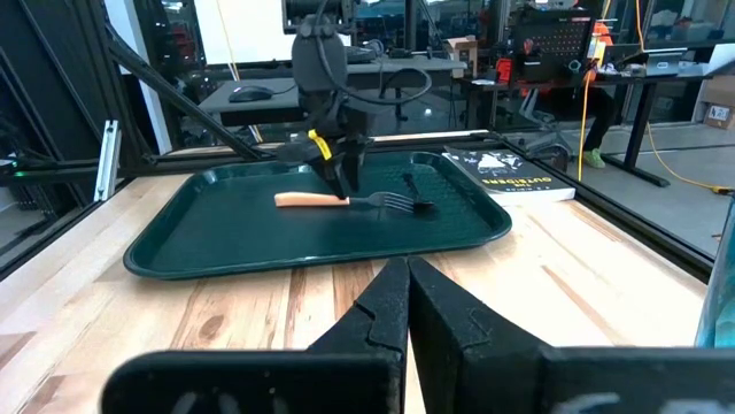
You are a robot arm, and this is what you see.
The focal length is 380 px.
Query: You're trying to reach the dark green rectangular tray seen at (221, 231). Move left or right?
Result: left
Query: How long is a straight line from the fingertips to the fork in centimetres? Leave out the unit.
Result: 44.4
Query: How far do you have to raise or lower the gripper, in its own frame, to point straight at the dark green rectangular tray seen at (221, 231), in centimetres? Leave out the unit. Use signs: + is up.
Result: -14.7
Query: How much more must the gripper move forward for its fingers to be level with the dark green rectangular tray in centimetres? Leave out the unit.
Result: 35.5
